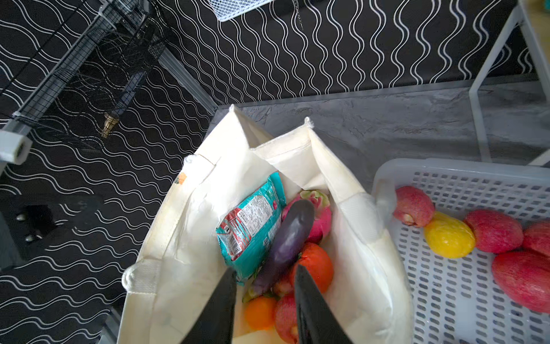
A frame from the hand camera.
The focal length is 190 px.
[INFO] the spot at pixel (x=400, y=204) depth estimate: 11.7 in
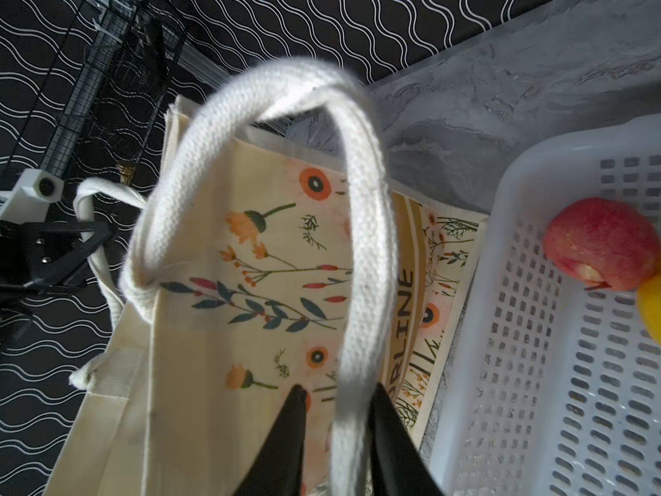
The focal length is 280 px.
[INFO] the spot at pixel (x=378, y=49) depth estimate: 19.1 in
